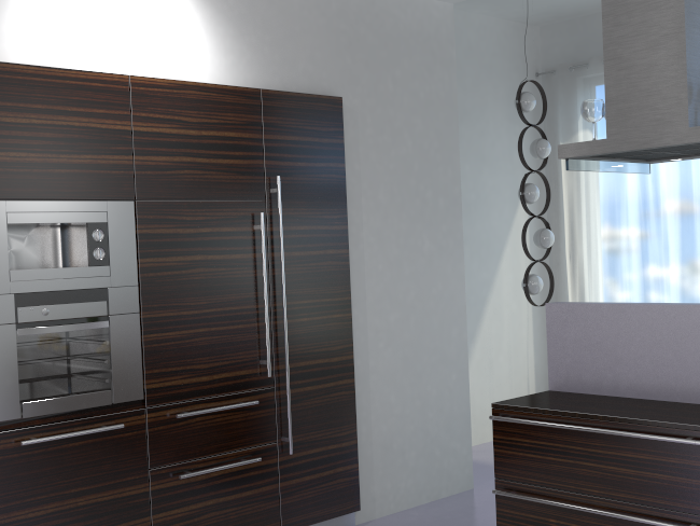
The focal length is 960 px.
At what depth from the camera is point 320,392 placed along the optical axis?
535cm

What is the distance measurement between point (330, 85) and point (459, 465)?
8.50ft

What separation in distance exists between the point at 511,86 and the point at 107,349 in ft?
15.9

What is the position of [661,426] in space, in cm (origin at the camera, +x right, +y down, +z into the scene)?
(128, 67, 394)

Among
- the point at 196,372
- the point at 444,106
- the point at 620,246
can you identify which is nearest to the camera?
the point at 196,372

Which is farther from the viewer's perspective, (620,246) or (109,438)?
(620,246)

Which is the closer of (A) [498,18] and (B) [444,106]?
(B) [444,106]

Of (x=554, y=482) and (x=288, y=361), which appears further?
(x=288, y=361)

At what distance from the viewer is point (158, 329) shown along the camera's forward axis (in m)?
4.63

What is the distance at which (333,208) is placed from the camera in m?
5.45

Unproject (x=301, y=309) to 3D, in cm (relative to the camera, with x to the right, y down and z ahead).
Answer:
(-27, 26, 526)

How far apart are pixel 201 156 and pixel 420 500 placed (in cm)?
262

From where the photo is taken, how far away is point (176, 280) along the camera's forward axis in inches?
185

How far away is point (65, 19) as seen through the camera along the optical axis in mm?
4399

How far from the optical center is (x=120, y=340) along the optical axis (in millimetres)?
4485

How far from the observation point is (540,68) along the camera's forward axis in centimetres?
844

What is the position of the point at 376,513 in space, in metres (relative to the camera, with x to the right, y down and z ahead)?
(0.16, 1.50, 5.72)

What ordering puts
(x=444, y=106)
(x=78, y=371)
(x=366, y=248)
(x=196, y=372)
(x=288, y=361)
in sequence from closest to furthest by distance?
1. (x=78, y=371)
2. (x=196, y=372)
3. (x=288, y=361)
4. (x=366, y=248)
5. (x=444, y=106)

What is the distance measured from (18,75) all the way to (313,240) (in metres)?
1.85

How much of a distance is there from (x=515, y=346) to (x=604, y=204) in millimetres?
1392

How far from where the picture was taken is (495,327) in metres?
7.94

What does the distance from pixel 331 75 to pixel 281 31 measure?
0.42 metres

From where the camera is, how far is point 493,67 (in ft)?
26.2
